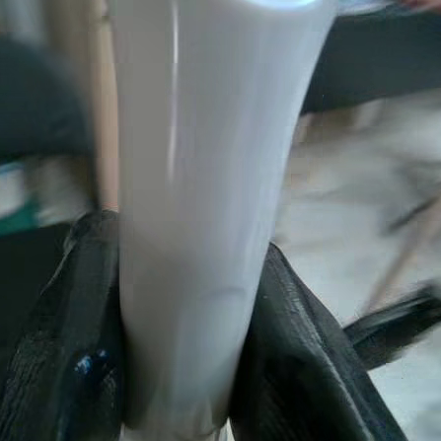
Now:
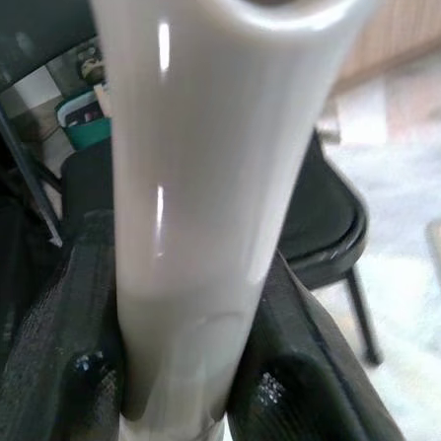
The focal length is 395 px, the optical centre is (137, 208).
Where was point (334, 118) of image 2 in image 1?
hidden
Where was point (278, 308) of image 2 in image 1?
on the gripper
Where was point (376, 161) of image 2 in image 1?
hidden
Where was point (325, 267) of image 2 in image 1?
hidden
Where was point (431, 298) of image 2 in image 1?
hidden
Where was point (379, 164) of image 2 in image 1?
hidden
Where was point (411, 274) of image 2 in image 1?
hidden
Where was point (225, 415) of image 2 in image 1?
on the gripper
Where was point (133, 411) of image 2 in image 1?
on the gripper
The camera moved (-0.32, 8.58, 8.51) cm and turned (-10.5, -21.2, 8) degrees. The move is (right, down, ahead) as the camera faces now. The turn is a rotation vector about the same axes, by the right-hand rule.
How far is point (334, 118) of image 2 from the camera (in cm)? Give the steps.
Same point in image 1: hidden, so can't triangulate
Depth: about 107.2 cm
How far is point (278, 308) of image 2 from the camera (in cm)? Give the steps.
Same point in image 1: it moves with the camera, so can't triangulate
Depth: about 6.2 cm
